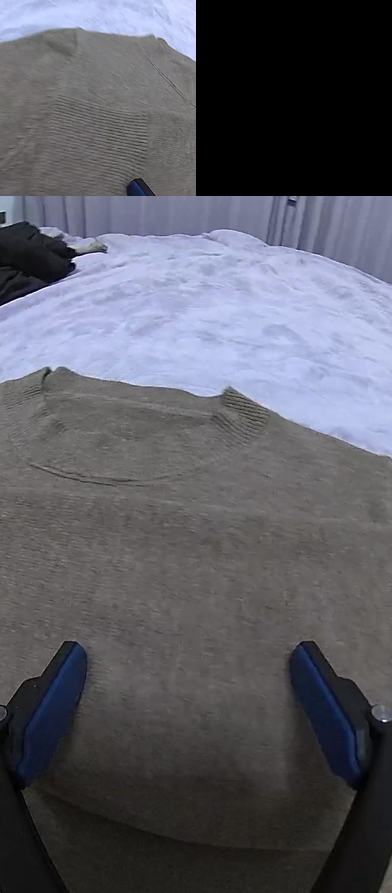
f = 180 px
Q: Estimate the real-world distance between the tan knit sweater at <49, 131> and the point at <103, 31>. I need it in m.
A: 0.154
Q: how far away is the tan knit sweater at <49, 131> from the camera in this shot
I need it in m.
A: 0.111
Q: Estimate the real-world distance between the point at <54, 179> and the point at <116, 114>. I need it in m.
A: 0.064
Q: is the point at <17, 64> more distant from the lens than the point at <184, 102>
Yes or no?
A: No
